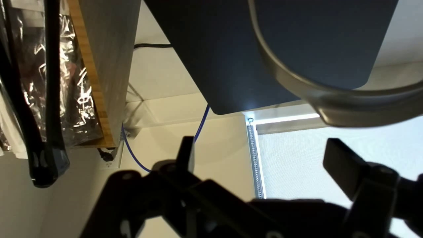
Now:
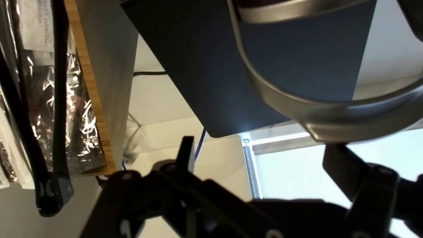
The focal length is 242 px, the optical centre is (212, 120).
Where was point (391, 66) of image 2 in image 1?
[408, 49]
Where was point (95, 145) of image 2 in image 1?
[91, 116]
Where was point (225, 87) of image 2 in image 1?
[232, 61]
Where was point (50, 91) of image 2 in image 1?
[42, 55]
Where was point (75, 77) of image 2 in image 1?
[69, 42]
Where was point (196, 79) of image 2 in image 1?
[201, 50]
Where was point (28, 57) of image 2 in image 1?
[18, 16]
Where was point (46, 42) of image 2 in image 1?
[36, 0]
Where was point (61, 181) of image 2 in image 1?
[56, 152]
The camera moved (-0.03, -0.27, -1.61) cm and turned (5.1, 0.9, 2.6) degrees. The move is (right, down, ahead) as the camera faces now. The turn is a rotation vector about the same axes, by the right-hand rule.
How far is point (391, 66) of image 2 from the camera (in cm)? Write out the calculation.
In image 1: (408, 49)
Lens distortion: small
Corrected for the turn = (408, 49) rotated by (-5.1, -0.9, -2.6) degrees = (395, 64)
Shift in x = 395 − 391 = 4 px, too small to triangulate
Estimated depth ≈ 76.4 cm
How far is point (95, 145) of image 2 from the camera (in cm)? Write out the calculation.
In image 1: (91, 116)
Lens distortion: small
Corrected for the turn = (91, 116) rotated by (-5.1, -0.9, -2.6) degrees = (86, 143)
Shift in x = 86 − 95 = -9 px, too small to triangulate
Estimated depth ≈ 23.6 cm
